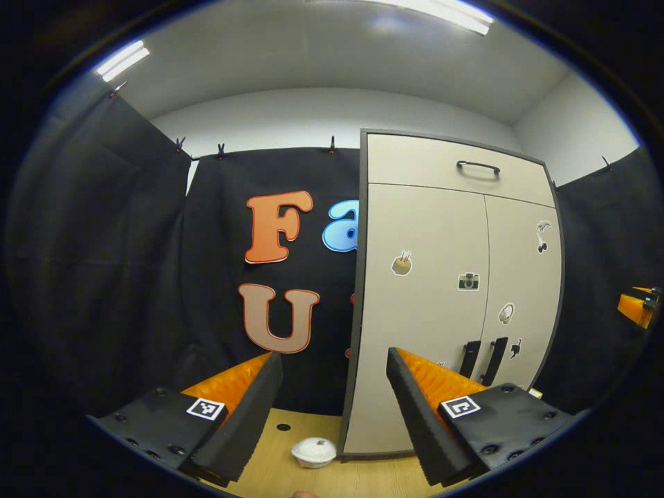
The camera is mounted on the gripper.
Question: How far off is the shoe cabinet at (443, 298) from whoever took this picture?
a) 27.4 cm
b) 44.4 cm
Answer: b

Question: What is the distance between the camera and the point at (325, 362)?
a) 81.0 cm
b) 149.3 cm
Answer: a

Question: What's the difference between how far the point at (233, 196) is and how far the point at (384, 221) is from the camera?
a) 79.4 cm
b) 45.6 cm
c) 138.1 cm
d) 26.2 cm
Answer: b

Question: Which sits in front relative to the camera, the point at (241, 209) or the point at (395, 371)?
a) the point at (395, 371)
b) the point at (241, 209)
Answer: a

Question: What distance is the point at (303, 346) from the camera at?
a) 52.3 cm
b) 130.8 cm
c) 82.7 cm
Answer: c

